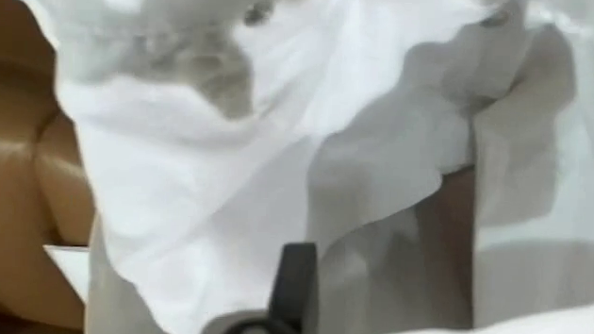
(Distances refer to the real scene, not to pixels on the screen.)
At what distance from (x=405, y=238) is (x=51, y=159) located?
83.8 cm

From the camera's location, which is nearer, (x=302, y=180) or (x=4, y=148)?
(x=302, y=180)

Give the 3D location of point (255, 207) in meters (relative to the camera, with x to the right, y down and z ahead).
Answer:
(-0.013, 0.013, 0.224)

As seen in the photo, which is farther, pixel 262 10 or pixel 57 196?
pixel 57 196

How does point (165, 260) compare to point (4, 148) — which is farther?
point (4, 148)

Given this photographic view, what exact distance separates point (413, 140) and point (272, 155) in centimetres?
7.3

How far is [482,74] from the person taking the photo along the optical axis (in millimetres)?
262

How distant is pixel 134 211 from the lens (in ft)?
0.70

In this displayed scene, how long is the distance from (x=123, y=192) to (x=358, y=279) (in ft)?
0.33

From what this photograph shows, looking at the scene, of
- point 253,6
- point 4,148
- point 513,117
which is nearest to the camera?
point 253,6

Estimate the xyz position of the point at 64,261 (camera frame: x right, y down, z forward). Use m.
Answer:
(-0.354, 0.148, 1.110)

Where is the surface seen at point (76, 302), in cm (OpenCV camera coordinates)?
(-37.0, 23.1, 121.7)

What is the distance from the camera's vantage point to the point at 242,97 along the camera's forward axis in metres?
0.20

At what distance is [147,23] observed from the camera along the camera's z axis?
17.4cm

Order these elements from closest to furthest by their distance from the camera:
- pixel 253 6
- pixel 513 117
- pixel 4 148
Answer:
1. pixel 253 6
2. pixel 513 117
3. pixel 4 148

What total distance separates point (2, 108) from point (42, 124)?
65 mm

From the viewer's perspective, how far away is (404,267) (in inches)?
10.72

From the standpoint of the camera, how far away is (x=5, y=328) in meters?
1.28

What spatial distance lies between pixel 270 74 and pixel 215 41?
2.1 centimetres

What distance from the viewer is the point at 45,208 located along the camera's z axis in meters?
1.08

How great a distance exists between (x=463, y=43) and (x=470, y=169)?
0.200 ft

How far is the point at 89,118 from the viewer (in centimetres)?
19.1

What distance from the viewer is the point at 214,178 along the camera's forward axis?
0.21 metres
